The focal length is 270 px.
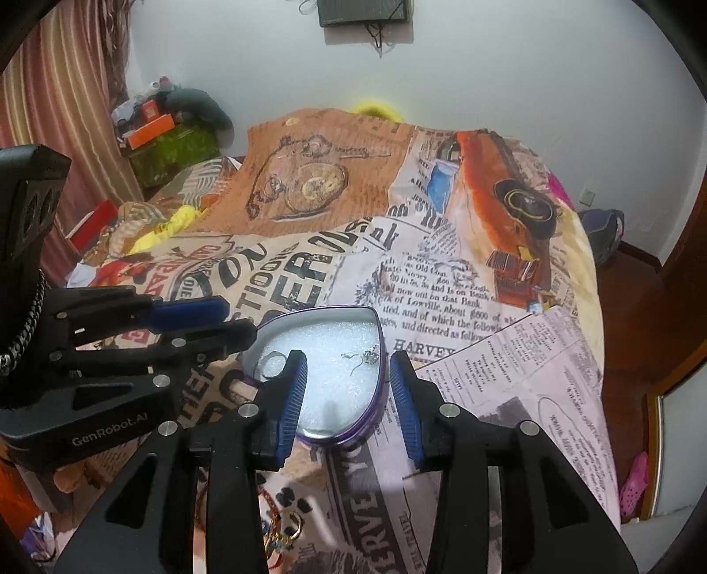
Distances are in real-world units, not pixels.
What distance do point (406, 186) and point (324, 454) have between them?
40.6 cm

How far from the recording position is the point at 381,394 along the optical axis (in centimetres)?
15.1

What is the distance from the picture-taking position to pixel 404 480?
132 mm

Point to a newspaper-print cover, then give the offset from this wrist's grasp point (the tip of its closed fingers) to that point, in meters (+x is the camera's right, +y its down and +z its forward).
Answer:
[442, 283], offset (0.087, -0.044, 0.104)

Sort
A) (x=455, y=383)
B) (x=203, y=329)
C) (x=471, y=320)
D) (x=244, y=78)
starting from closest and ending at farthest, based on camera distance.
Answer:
(x=203, y=329), (x=455, y=383), (x=471, y=320), (x=244, y=78)

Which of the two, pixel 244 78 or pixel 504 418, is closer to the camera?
pixel 504 418

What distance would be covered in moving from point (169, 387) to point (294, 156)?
535mm

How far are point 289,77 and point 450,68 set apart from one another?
790 millimetres

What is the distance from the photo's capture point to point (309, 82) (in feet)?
3.493

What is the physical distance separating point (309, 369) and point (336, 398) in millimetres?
29

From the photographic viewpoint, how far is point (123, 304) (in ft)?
0.369

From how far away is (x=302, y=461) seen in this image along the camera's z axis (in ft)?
0.485

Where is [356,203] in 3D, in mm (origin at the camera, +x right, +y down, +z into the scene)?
(20, -142, 425)

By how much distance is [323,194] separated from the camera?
47.6 centimetres

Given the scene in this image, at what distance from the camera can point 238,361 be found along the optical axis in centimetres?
20.1

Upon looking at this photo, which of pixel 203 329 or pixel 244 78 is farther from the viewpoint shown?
pixel 244 78

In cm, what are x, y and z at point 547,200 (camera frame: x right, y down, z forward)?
(40.5, -18.3, 40.9)

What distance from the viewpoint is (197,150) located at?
1295 millimetres

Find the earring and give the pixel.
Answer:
[365, 359]
